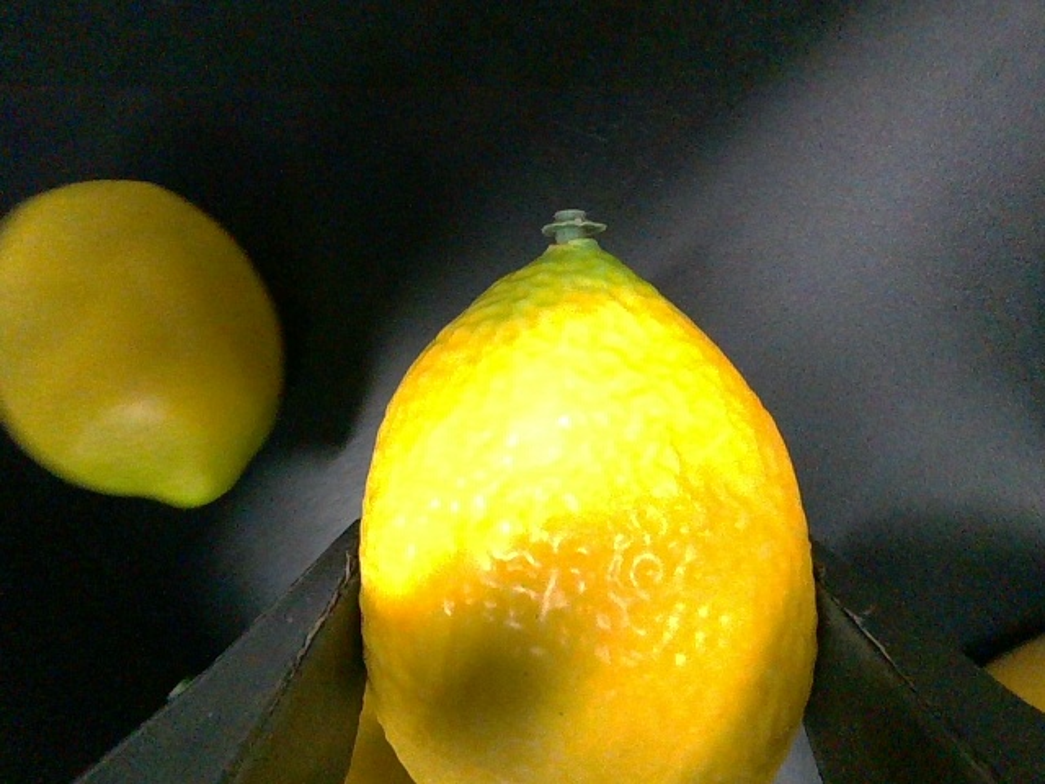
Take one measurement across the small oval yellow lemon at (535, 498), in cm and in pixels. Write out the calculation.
True size ≈ 5.5 cm
Edge pixels: (364, 498), (800, 498)
Apparent size = 800 - 364 = 436 px
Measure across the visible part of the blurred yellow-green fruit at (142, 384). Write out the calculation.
True size ≈ 6.8 cm
Edge pixels: (142, 183), (142, 497)
Apparent size = 497 - 183 = 314 px
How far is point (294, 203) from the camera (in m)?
0.164
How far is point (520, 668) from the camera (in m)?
0.069
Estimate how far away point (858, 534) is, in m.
0.138
